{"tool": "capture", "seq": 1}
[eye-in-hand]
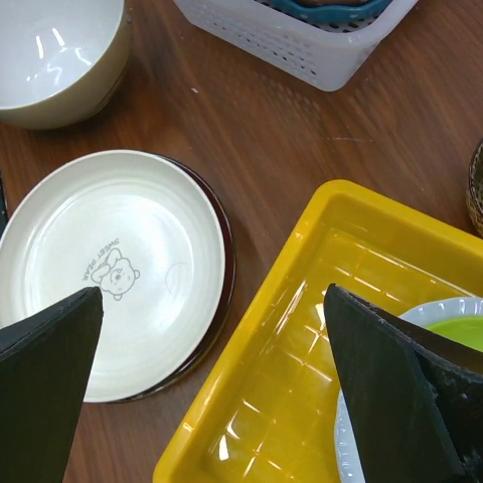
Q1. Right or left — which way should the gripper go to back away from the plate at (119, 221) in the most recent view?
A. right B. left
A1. A

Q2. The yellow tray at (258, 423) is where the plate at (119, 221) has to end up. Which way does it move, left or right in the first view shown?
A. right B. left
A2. A

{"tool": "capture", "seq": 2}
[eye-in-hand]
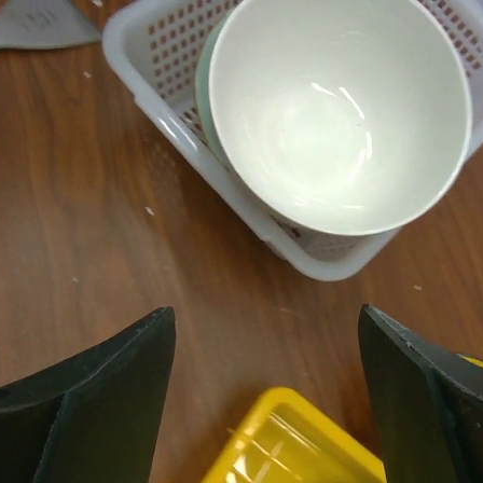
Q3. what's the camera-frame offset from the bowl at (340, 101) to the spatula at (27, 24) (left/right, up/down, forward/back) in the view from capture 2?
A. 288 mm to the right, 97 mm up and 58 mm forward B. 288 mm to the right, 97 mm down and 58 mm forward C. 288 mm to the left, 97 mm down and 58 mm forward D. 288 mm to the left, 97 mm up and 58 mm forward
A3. D

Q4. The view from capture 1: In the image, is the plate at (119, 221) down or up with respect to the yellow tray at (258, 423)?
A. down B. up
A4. B

